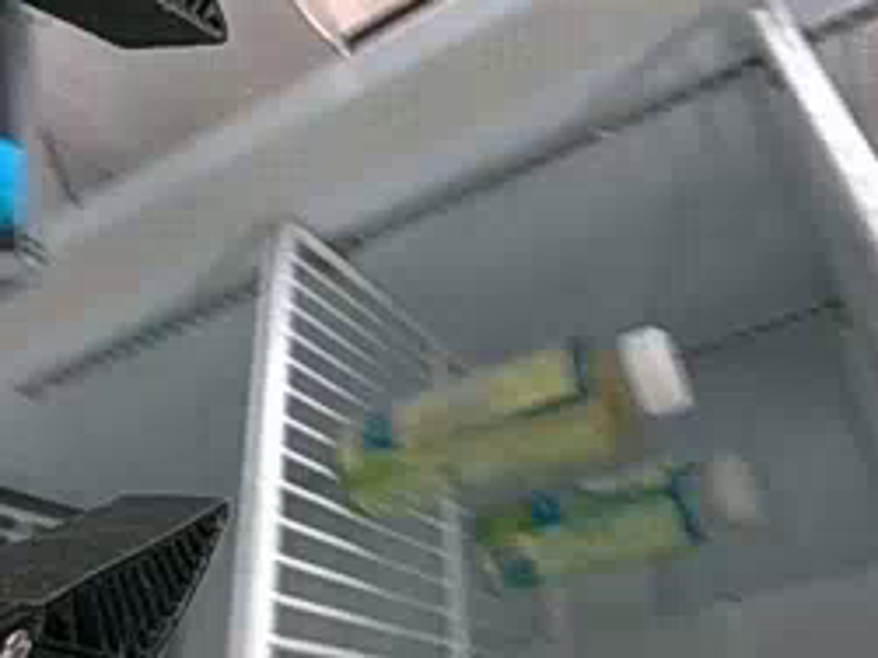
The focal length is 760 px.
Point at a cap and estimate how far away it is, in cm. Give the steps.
Position in the image: (652, 362)
Edge pixels: (641, 332), (668, 411)
Span in pixels = sqrt((668 - 641)**2 + (411 - 332)**2) = 83 px
Physical span ~ 3.8 cm
Depth = focal length * physical span / span in pixels = 760 * 3.8 / 83 = 34.8 cm
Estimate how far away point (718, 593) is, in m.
0.56
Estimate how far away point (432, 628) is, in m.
0.45
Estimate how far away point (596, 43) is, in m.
0.38
